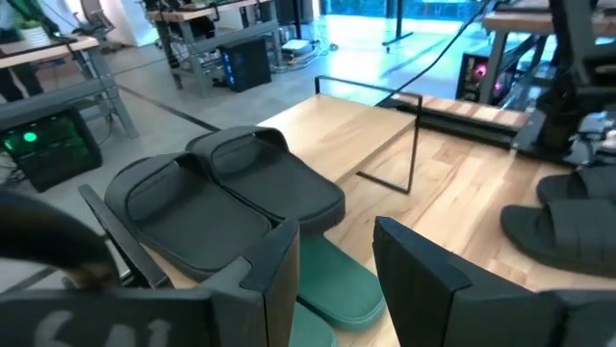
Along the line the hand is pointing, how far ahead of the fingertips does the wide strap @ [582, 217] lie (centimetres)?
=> 25.8 centimetres
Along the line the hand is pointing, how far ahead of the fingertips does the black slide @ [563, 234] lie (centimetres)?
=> 24.5 centimetres
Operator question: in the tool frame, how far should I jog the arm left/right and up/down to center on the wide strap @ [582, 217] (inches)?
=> right by 13.3 inches / down by 5.0 inches
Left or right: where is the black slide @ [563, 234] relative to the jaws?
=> right
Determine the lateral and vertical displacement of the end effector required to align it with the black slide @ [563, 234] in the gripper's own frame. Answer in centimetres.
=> right by 30.8 centimetres / down by 14.6 centimetres
